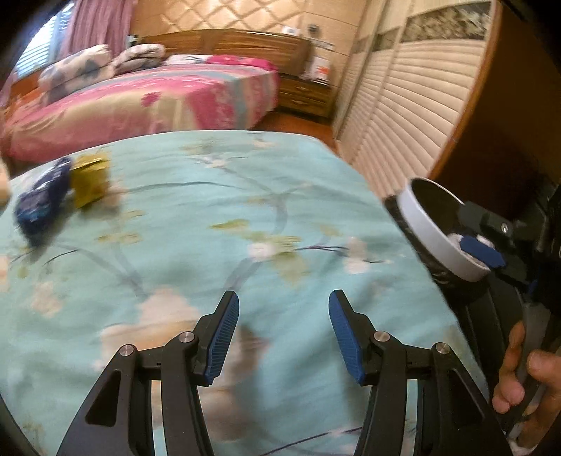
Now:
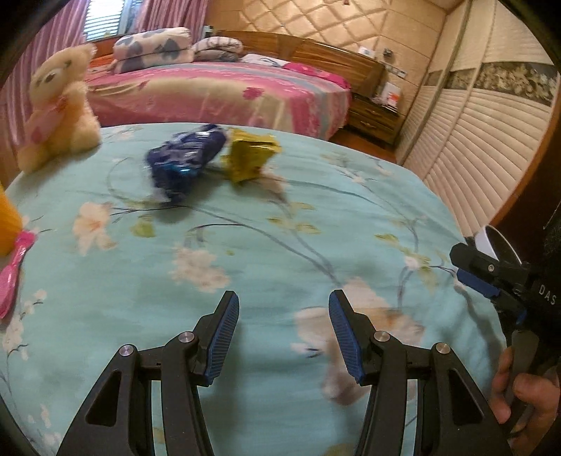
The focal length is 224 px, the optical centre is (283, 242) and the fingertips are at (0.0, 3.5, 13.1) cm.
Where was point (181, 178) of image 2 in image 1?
[33, 222]
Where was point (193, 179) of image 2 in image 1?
[48, 217]
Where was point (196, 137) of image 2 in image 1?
[49, 176]
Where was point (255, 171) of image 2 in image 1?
[95, 192]
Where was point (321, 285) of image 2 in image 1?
[125, 300]
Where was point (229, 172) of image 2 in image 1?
[78, 199]
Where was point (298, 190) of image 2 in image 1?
[137, 198]
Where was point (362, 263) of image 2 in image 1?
[175, 266]
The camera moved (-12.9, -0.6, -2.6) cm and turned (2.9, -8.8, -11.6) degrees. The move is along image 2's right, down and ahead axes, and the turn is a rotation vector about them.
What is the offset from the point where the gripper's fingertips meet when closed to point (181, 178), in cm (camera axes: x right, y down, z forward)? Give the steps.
In image 1: (33, 222)
Lens distortion: too large to triangulate
Depth by eye ≈ 17.1 cm
Right of the camera ≈ -8.7 cm
Down from the camera ≈ -5.4 cm
Offset = (right, down, depth) − fingertips = (-8.7, -5.4, 17.1) − (0.0, 3.5, 13.1) = (-8.7, -8.9, 4.0) cm
Between the fingers? no
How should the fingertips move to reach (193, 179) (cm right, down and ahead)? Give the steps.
In image 1: (48, 217)
Lens distortion: too large to triangulate
Depth by eye ≈ 18.4 cm
Right of the camera ≈ -8.1 cm
Down from the camera ≈ -5.6 cm
Offset = (right, down, depth) − fingertips = (-8.1, -5.6, 18.4) − (0.0, 3.5, 13.1) = (-8.1, -9.1, 5.3) cm
Between the fingers? no
